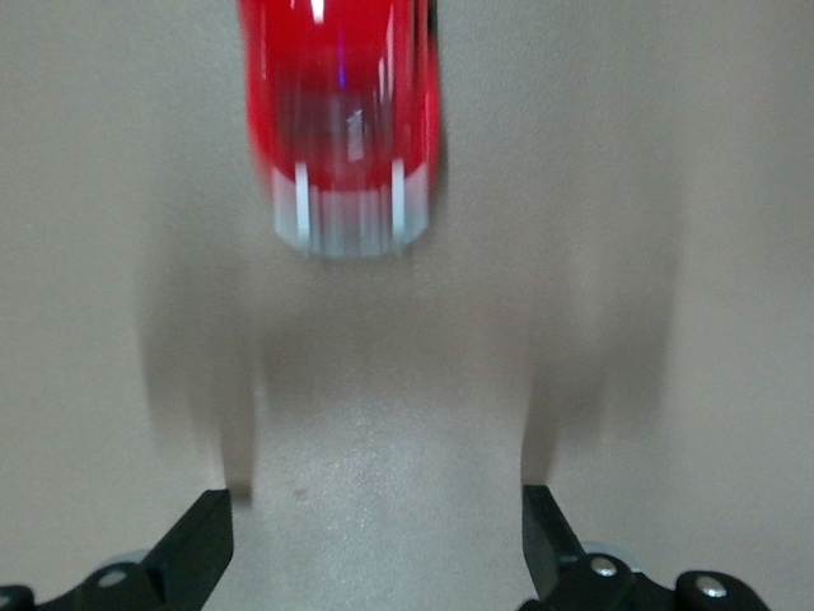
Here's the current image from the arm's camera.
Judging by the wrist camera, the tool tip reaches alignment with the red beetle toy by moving up.
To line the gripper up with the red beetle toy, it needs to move 0.6 centimetres to the left.
